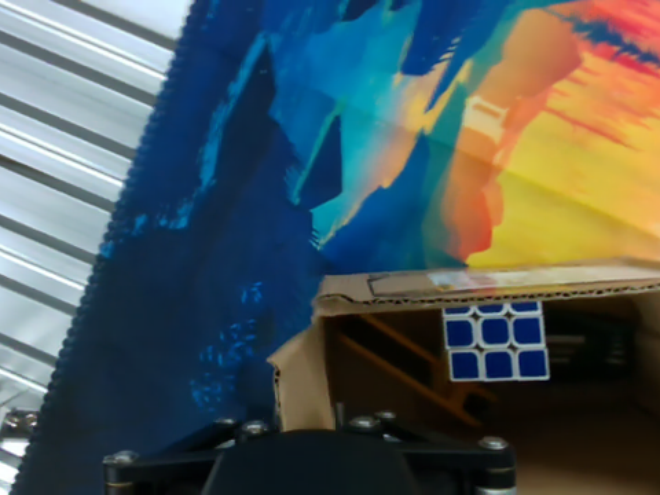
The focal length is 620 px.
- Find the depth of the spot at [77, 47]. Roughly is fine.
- approx. 43 cm
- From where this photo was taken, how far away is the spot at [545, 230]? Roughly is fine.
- approx. 43 cm
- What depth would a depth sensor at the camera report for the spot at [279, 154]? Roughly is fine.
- approx. 43 cm
